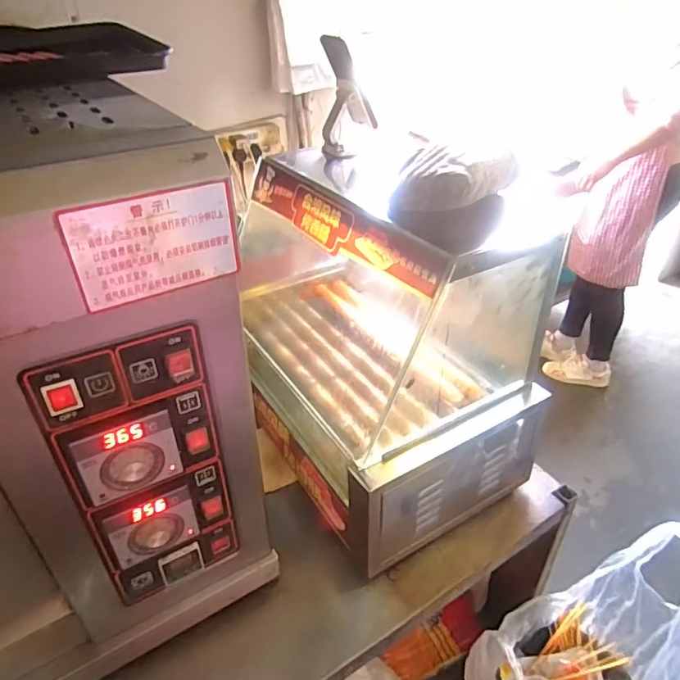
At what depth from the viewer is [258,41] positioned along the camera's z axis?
48.13 inches

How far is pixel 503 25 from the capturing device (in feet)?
5.68

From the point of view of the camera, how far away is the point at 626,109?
1.57m

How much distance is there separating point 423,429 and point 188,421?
1.213 ft

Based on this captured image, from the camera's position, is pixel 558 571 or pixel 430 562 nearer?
pixel 430 562

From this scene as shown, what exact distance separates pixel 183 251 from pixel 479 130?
6.076ft

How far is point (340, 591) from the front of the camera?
0.81 metres

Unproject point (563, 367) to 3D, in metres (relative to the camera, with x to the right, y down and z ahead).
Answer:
(0.949, 0.117, 2.199)

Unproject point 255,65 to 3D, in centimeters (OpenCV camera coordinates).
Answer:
(-20.5, -66.4, 124.9)

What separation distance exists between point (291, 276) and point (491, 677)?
0.81 m

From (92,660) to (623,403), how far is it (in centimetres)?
194.5

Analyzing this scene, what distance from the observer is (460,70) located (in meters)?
1.90

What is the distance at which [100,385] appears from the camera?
461 mm

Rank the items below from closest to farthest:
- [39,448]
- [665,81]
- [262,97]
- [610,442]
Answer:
[39,448] < [262,97] < [665,81] < [610,442]

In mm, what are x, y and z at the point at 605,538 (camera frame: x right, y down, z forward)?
(808, 605, 1576)

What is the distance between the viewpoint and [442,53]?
1.89 meters

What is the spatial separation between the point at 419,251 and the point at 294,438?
39.5cm

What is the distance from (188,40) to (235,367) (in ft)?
3.23

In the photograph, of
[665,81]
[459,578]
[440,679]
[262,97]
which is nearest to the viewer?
[459,578]

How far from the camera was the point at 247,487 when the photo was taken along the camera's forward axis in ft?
2.09

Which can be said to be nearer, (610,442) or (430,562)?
(430,562)

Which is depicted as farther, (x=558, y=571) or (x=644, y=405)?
(x=644, y=405)

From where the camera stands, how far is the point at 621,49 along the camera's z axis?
1.51m
